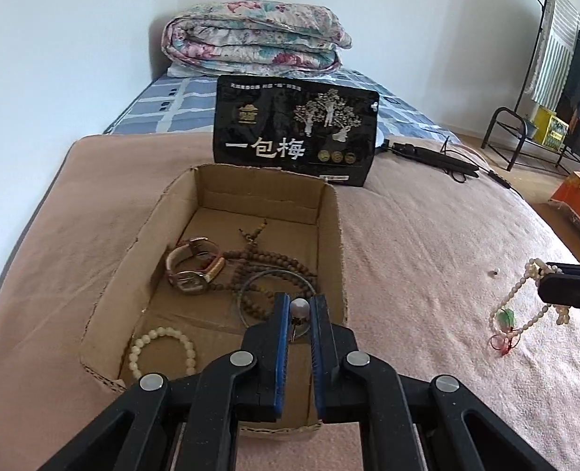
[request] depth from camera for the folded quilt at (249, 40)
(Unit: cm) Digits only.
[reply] 90.5
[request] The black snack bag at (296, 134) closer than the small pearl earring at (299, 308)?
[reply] no
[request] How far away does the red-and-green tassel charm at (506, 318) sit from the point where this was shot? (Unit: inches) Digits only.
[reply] 10.7
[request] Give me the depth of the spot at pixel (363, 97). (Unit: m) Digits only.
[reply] 0.374
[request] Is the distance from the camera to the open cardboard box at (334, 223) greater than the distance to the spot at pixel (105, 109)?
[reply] no
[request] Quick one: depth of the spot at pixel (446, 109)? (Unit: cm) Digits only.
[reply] 174.2
